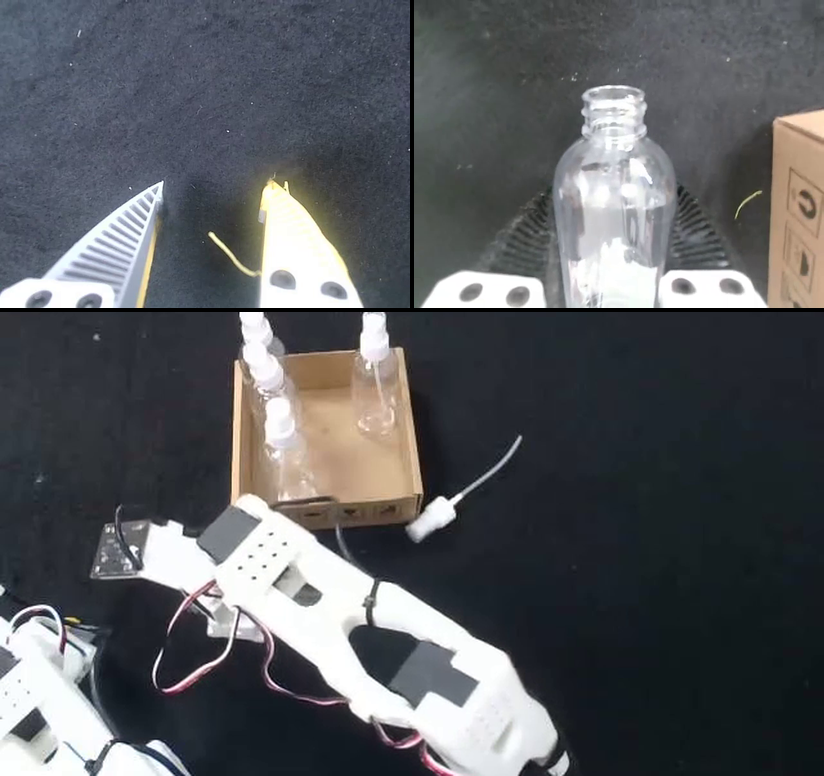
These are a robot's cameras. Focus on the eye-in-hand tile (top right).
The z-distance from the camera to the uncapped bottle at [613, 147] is 10.2 cm.
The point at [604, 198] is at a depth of 9.7 cm.
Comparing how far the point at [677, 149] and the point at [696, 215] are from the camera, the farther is the point at [677, 149].
